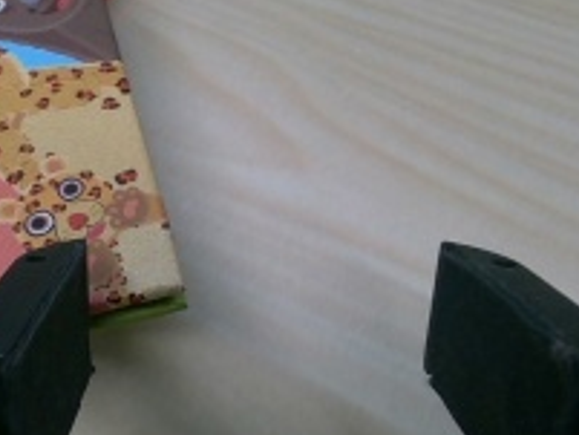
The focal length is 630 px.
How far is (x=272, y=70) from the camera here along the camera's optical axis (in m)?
0.176

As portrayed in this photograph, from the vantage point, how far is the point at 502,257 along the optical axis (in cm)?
9.4

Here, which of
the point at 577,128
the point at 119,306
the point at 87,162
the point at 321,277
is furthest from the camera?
the point at 577,128

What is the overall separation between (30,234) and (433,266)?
8.7 centimetres

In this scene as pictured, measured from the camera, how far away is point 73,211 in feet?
0.358

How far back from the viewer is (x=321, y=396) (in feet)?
0.416

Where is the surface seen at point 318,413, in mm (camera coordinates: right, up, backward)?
(5, -39, -125)

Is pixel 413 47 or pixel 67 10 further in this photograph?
pixel 413 47

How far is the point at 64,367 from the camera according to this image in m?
0.079

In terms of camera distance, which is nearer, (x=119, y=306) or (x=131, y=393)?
(x=119, y=306)

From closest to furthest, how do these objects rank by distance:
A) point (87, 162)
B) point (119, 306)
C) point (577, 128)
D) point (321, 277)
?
point (119, 306) → point (87, 162) → point (321, 277) → point (577, 128)

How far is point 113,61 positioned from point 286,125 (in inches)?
1.85

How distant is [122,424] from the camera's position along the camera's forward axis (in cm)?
12.0

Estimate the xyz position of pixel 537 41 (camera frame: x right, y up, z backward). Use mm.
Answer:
(68, 49, -188)

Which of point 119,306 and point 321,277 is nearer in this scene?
point 119,306

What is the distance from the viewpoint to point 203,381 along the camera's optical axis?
12.6cm

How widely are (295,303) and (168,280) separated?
0.043 m

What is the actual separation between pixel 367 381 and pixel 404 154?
0.061 meters

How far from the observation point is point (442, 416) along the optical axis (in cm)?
12.7

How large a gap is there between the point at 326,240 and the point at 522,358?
73 mm

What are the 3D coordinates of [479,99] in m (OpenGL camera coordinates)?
(0.049, 0.031, -0.174)

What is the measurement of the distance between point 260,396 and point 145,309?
36mm

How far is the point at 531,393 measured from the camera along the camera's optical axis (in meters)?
0.076
